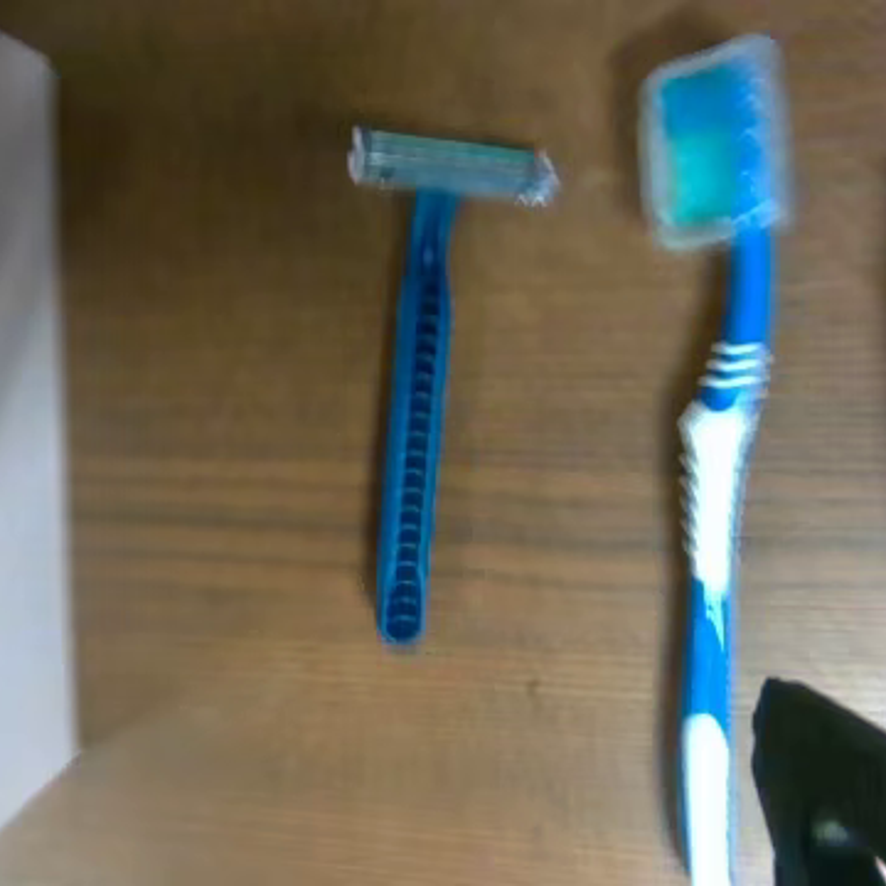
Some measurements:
**Does a forward translation of 70 mm carry the gripper's fingertips past the point level with the blue razor at pixel <439, 168>?
(A) No
(B) Yes**
A

**Where the blue-and-white toothbrush at pixel <712, 131> currently is, that's where the blue razor at pixel <439, 168> should go; what's the move in the camera's left/right, up/down and forward/back directions?
(A) right: 53 mm, up: 4 mm and back: 9 mm
(B) left: 53 mm, up: 4 mm and back: 9 mm**
A

